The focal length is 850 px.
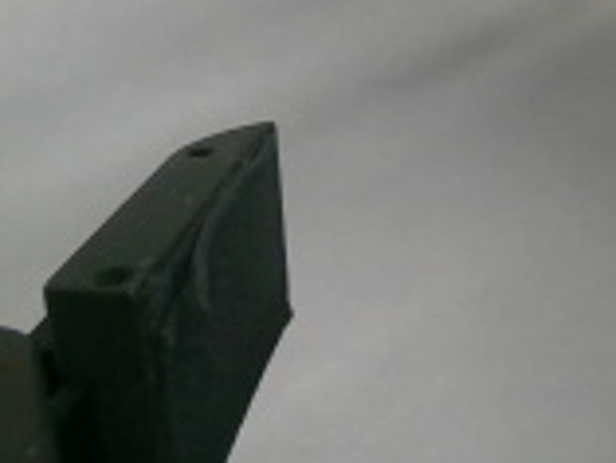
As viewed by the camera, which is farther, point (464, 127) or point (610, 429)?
point (464, 127)

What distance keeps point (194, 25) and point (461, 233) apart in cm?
8.8

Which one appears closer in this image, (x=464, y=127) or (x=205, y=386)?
(x=205, y=386)

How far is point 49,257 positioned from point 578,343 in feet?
0.43

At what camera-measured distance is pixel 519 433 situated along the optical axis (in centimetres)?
20.7

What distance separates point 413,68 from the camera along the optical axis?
9.56 inches

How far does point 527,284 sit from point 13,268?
0.404ft

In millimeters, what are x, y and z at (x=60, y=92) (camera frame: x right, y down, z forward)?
(-55, -32, 207)

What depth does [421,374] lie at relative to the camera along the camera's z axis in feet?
0.67

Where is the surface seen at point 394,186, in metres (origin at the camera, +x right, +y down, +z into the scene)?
(0.023, -0.012, 0.224)

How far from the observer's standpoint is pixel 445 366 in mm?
208

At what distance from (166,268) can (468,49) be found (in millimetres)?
198

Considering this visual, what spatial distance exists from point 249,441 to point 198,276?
116mm

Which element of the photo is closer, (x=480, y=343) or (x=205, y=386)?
(x=205, y=386)

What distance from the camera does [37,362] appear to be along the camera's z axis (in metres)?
0.07

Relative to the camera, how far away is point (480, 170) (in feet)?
0.77

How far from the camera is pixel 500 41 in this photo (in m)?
0.26

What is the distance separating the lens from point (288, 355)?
19.8 cm

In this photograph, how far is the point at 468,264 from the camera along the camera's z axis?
222 millimetres

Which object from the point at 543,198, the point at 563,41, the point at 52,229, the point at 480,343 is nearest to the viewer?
the point at 52,229

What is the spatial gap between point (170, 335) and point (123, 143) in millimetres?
138

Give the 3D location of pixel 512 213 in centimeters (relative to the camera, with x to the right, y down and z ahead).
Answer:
(5.7, -0.5, 23.3)

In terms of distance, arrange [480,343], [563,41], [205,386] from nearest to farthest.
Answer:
1. [205,386]
2. [480,343]
3. [563,41]
